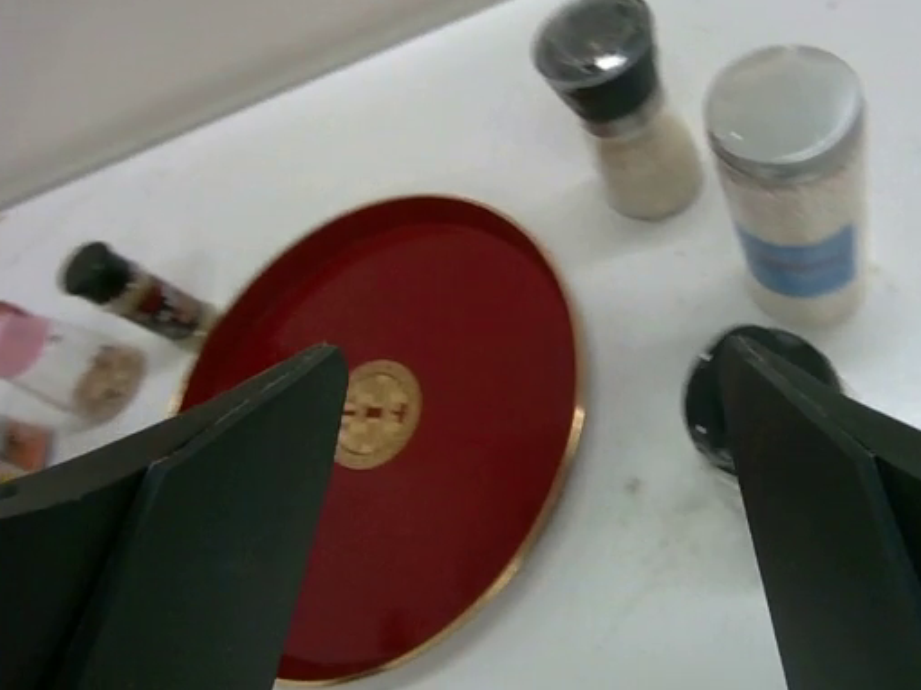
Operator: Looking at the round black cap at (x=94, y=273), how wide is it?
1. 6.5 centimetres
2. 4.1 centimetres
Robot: 2
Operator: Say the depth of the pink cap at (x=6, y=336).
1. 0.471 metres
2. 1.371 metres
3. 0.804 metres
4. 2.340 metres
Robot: 1
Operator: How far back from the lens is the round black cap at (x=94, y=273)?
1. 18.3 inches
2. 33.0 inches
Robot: 1
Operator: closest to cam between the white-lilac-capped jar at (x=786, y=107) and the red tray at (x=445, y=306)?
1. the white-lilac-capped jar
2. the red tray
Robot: 1
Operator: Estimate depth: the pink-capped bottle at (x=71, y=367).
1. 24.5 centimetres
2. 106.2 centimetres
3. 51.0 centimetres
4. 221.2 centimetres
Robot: 3
